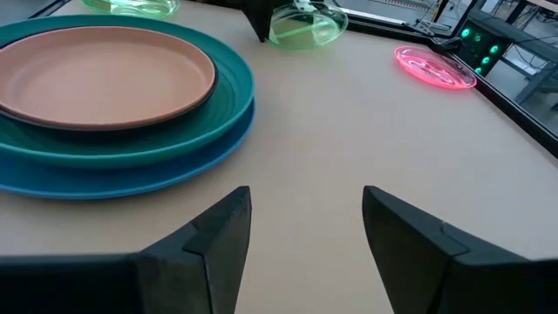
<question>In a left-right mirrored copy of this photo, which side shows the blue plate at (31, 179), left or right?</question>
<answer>right</answer>
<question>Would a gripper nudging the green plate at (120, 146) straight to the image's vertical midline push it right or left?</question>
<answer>right</answer>
